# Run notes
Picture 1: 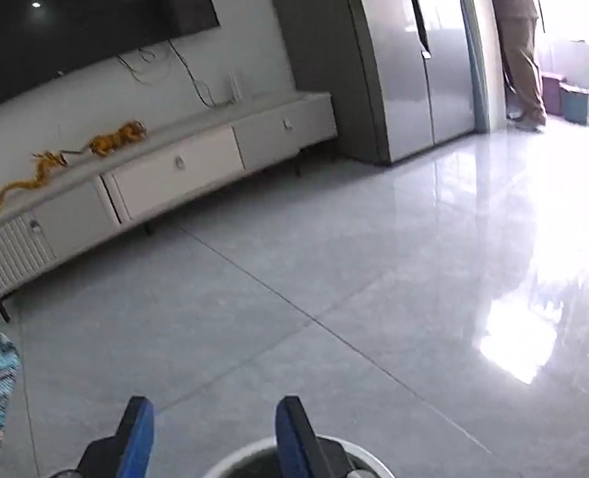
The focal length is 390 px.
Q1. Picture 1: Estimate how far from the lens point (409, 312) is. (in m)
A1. About 0.98 m

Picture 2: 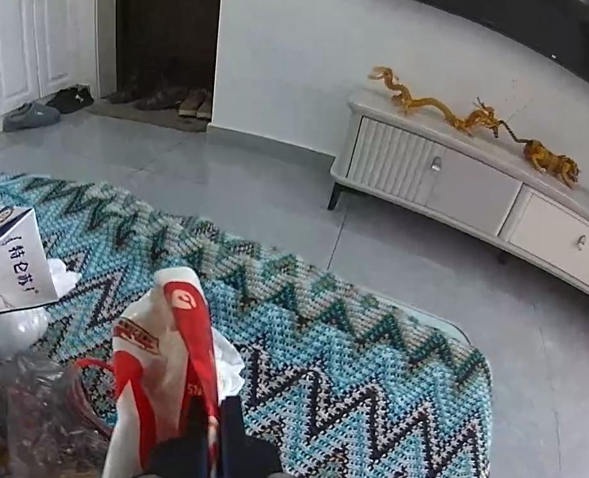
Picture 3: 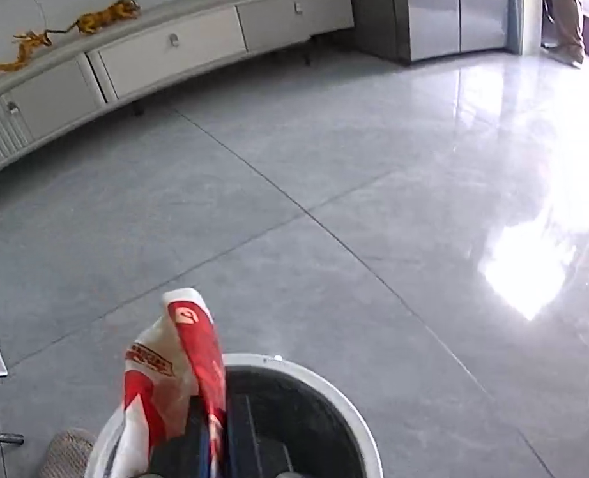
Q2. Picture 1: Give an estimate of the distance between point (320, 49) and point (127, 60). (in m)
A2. About 0.92 m

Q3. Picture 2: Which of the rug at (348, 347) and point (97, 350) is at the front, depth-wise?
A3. Point (97, 350)

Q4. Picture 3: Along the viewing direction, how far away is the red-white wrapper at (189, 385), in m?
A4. About 0.11 m

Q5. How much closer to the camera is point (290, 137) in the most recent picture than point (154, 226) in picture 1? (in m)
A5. 0.56 m

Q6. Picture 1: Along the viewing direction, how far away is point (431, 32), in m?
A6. About 1.80 m

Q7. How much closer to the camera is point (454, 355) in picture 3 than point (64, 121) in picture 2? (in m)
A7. 1.23 m

